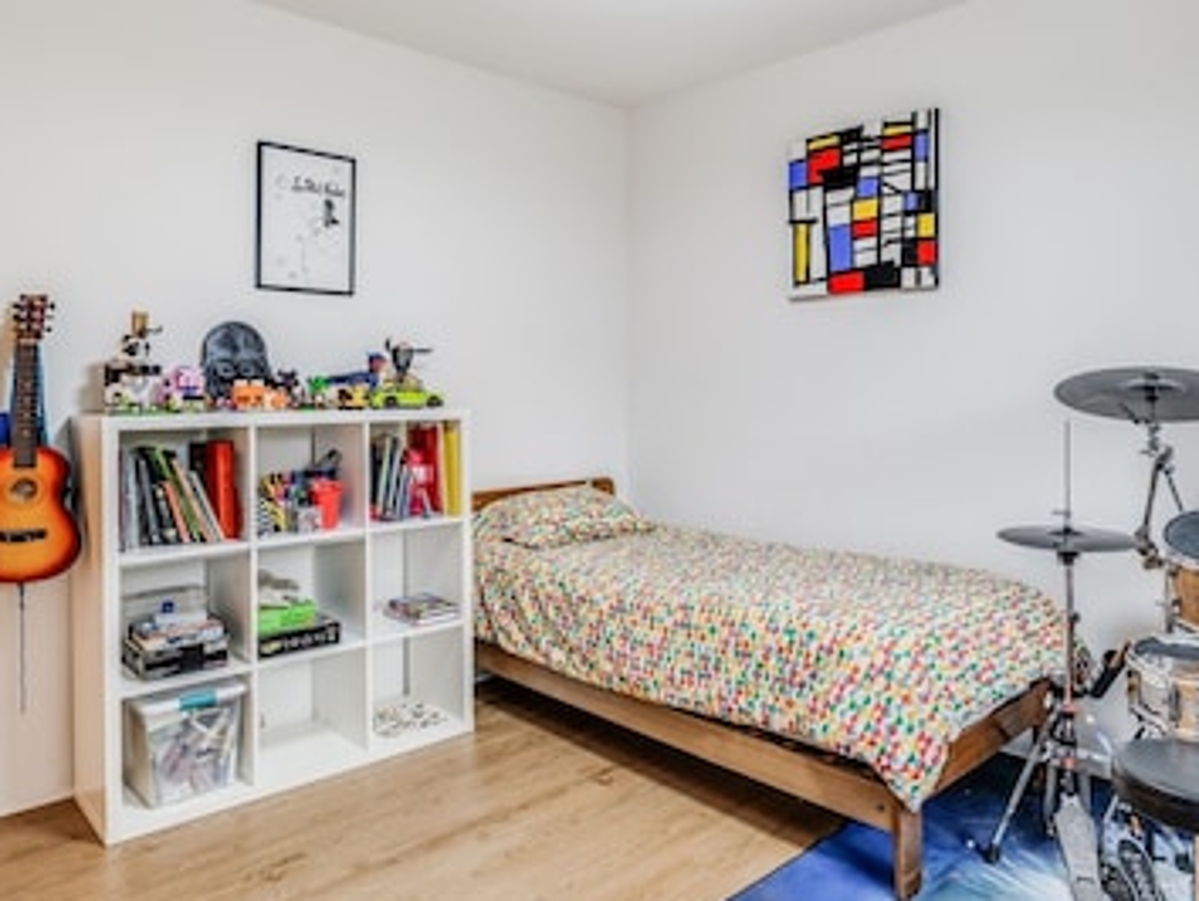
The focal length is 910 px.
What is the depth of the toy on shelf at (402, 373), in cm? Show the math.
Edges: (370, 395), (443, 395)
True size ≈ 26.5 cm
Size in the image = 443 − 370 = 73 px
Depth = focal length × true size ÷ size in the image = 910 × 26.5 ÷ 73 = 330.3 cm
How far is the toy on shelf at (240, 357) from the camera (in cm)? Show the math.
Edges: (219, 322), (249, 401)
True size ≈ 28.2 cm
Size in the image = √((249 − 219)² + (401 − 322)²) = 85 px
Depth = focal length × true size ÷ size in the image = 910 × 28.2 ÷ 85 = 301.9 cm
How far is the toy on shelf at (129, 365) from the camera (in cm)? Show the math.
Edges: (136, 308), (135, 410)
True size ≈ 30.2 cm
Size in the image = √((136 − 135)² + (410 − 308)²) = 102 px
Depth = focal length × true size ÷ size in the image = 910 × 30.2 ÷ 102 = 269.4 cm
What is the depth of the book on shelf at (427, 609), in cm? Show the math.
Edges: (385, 612), (458, 604)
True size ≈ 26.7 cm
Size in the image = √((458 − 385)² + (612 − 604)²) = 73 px
Depth = focal length × true size ÷ size in the image = 910 × 26.7 ÷ 73 = 332.8 cm
